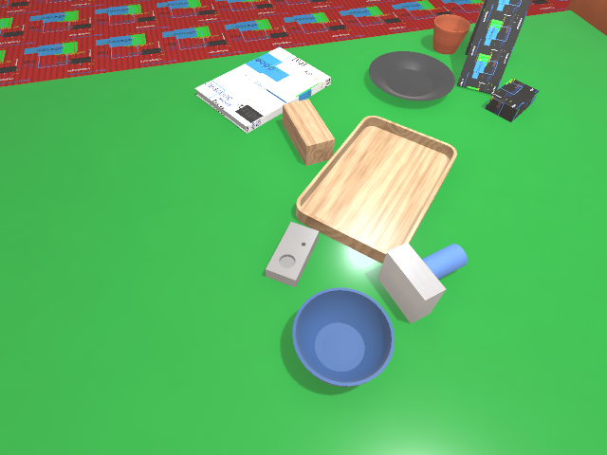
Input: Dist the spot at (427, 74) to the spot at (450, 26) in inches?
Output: 5.5 inches
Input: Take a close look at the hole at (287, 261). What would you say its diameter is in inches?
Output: 0.7 inches
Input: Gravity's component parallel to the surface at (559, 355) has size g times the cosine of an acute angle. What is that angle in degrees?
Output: 90°
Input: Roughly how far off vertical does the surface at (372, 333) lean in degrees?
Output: 39°
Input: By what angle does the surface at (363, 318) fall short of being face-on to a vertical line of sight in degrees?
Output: 53°
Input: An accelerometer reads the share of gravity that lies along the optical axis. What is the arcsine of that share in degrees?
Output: 53°
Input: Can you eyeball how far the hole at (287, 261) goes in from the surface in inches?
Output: 0.2 inches
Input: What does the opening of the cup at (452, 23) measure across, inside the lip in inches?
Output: 2.5 inches
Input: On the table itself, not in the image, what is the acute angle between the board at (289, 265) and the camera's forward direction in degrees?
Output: 19°
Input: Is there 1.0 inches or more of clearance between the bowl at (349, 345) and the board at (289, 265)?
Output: yes
